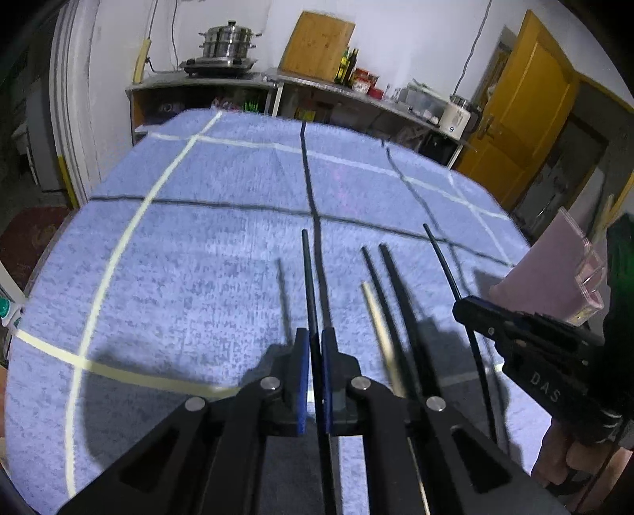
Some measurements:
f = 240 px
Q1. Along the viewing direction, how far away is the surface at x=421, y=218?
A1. ~28.0 cm

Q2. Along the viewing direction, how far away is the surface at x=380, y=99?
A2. ~107.2 cm

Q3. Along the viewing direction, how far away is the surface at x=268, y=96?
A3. ~84.4 cm

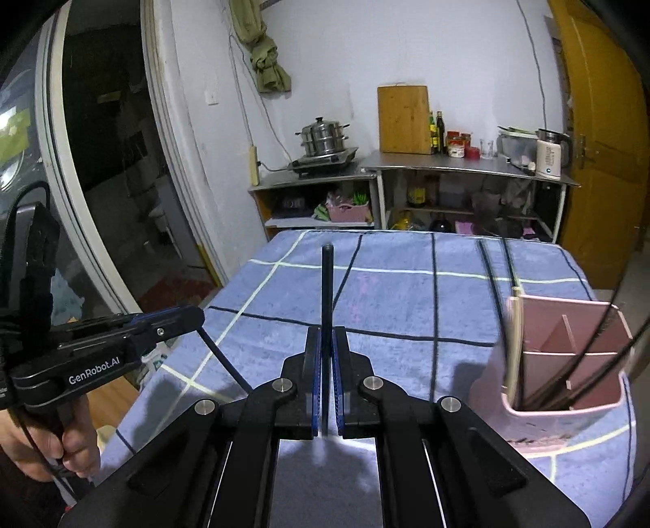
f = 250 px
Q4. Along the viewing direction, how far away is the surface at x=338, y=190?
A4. ~129.7 cm

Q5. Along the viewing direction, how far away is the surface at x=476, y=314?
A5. ~31.9 cm

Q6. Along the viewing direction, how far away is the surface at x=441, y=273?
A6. ~41.1 cm

